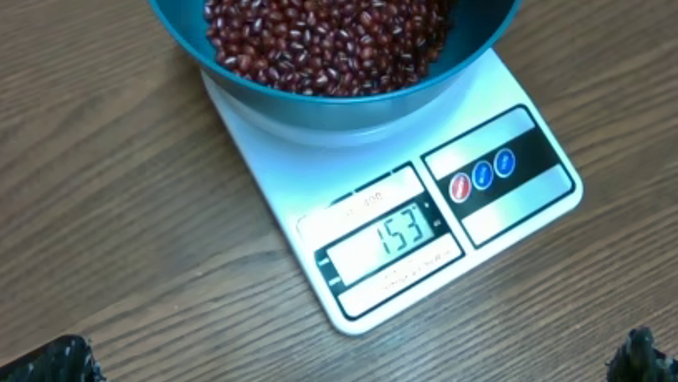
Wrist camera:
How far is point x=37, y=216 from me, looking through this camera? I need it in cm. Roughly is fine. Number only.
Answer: 29
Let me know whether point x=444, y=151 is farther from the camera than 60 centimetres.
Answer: no
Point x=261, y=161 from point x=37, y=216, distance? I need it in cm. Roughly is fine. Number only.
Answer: 12
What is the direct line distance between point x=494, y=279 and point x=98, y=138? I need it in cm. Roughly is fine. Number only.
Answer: 23
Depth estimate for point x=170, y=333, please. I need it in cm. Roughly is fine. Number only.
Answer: 27
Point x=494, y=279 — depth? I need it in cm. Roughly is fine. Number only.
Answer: 28
